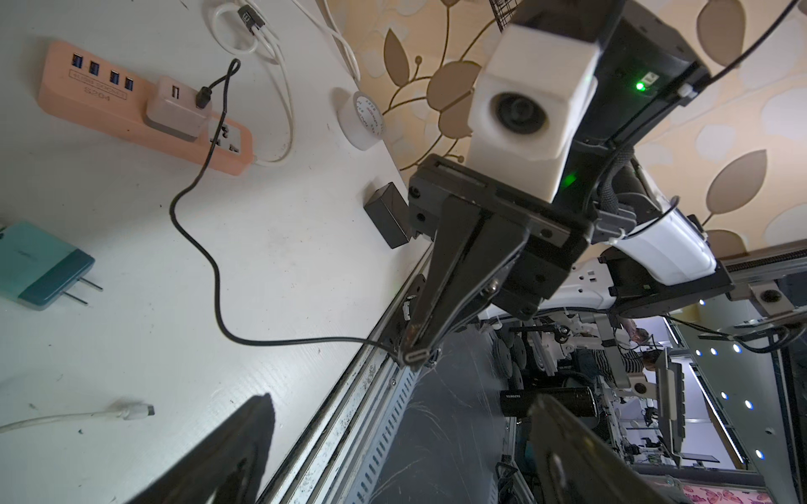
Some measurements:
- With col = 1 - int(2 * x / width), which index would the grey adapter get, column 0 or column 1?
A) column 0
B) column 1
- B
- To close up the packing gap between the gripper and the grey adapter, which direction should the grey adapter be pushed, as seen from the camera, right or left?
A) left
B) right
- B
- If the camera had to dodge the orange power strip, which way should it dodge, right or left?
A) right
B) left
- A
